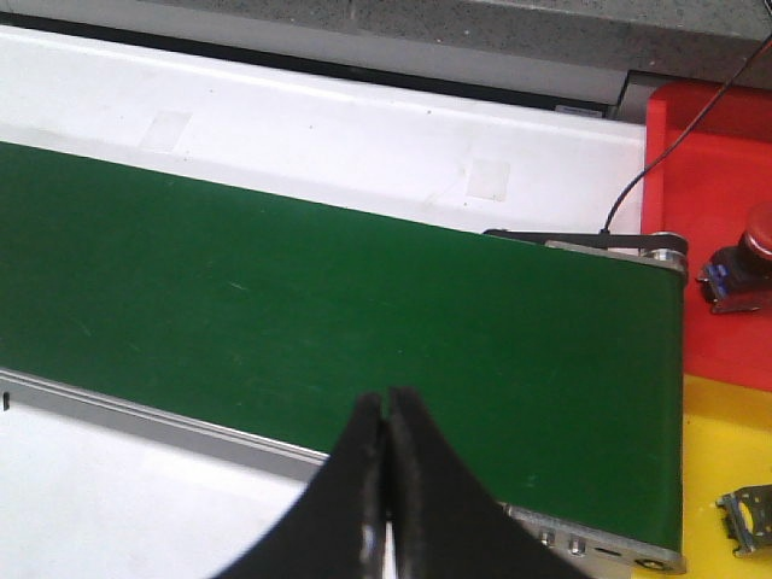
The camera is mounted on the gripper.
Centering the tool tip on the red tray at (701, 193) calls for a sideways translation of 234 mm right.
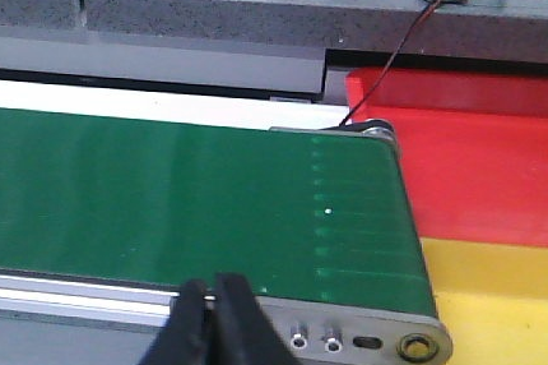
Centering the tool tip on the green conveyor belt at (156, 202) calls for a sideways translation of 31 mm left.
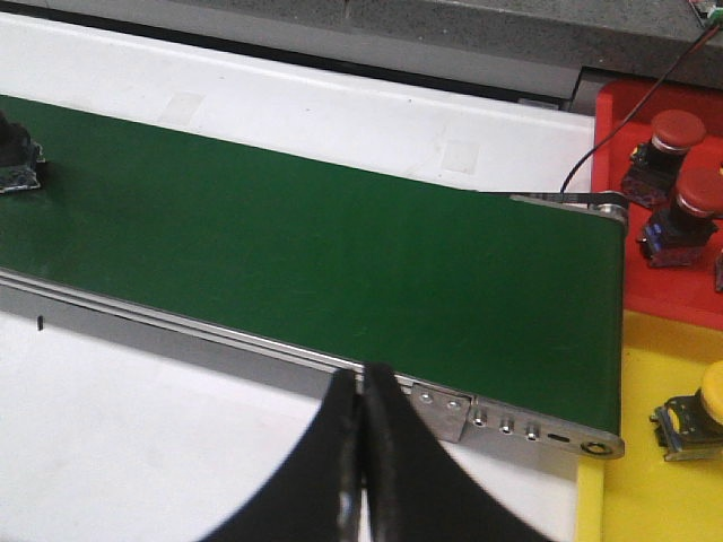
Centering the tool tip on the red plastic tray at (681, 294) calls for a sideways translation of 235 mm right.
